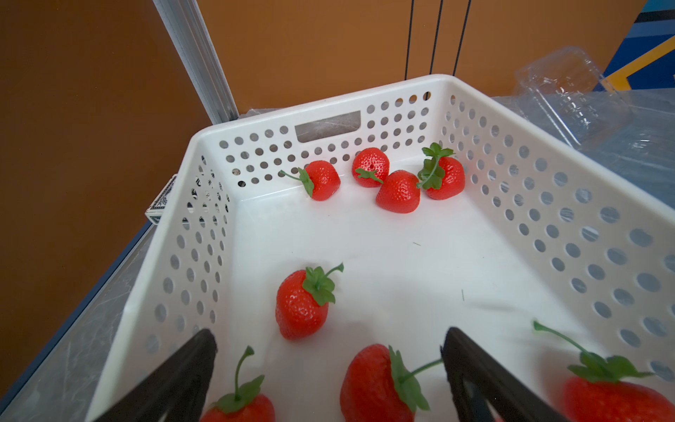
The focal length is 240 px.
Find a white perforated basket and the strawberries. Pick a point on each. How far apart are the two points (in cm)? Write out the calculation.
White perforated basket: at (329, 104), depth ≈ 23.4 cm
Strawberries: at (398, 192), depth ≈ 22.6 cm
Offset in the image plane ≈ 10.5 cm
Depth offset = 23.4 - 22.6 = 0.8 cm
Straight-line distance = √(offset in the image plane² + depth offset²) = √(10.5² + 0.8²) = 10.5 cm
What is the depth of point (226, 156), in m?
0.24
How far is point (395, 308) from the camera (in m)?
0.18
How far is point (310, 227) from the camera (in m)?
0.24
